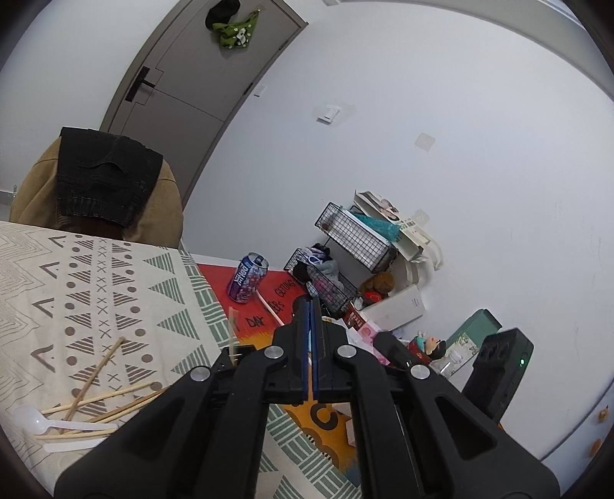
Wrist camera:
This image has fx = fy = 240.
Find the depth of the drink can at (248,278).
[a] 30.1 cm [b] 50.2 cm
b
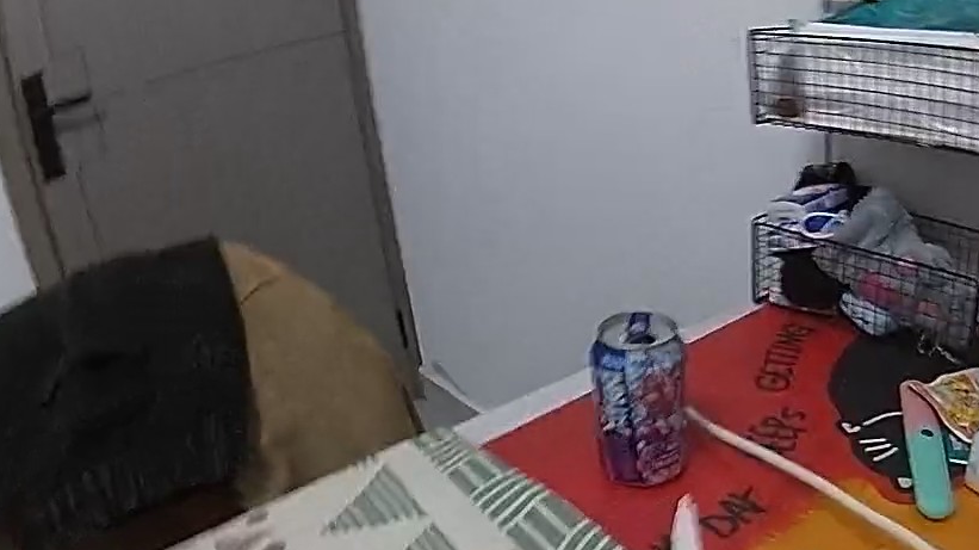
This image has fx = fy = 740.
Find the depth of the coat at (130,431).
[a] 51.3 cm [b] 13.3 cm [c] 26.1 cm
a
